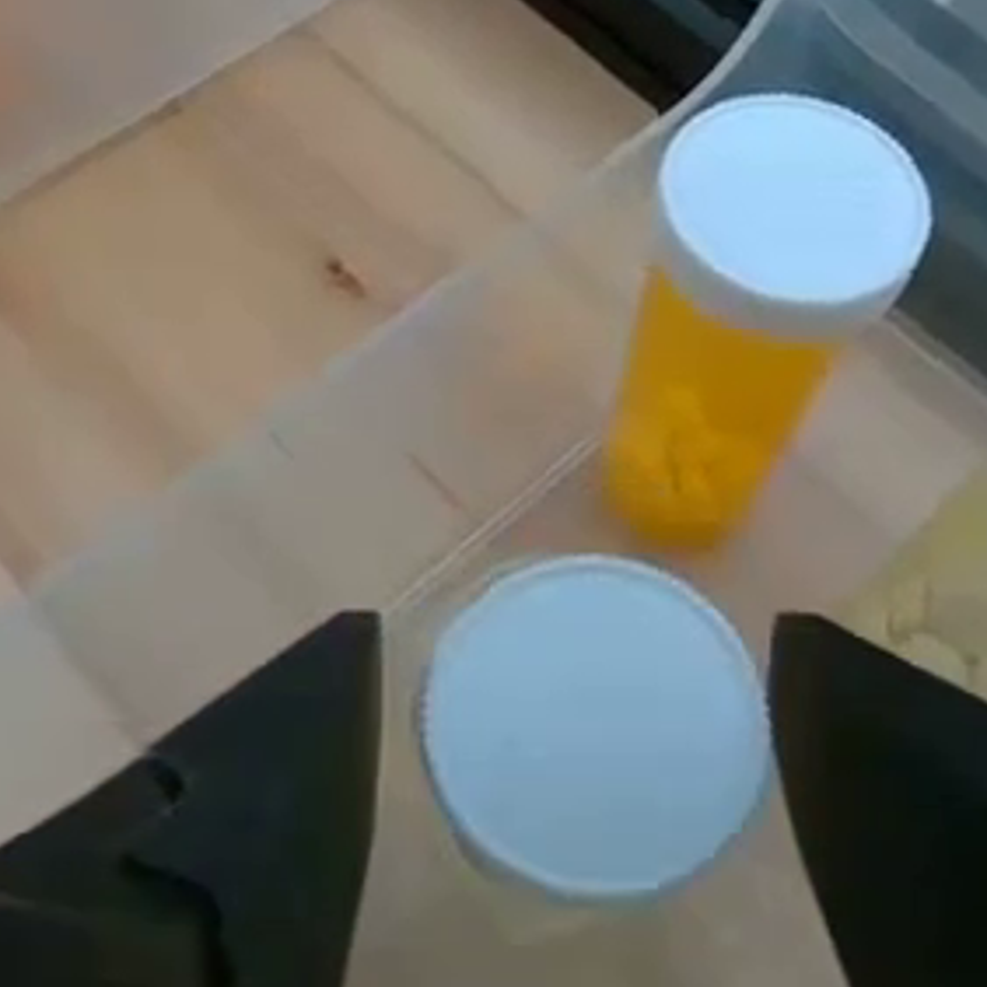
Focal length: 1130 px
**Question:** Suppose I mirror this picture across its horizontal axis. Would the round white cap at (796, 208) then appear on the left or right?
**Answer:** right

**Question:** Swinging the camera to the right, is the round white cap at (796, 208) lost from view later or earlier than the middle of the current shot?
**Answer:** later

